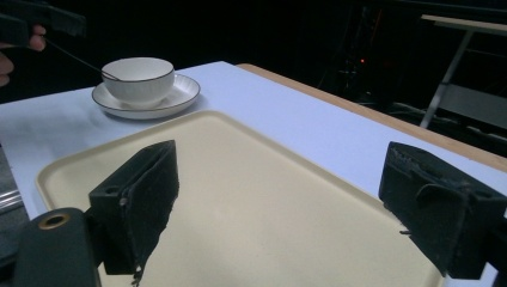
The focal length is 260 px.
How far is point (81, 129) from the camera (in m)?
0.392
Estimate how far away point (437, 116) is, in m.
1.761
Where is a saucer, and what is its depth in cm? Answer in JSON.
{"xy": [179, 98], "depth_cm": 47.9}
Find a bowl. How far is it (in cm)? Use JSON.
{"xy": [141, 71], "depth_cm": 47.6}
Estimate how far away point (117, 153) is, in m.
0.348
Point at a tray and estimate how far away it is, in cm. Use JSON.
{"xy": [273, 225], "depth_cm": 26.8}
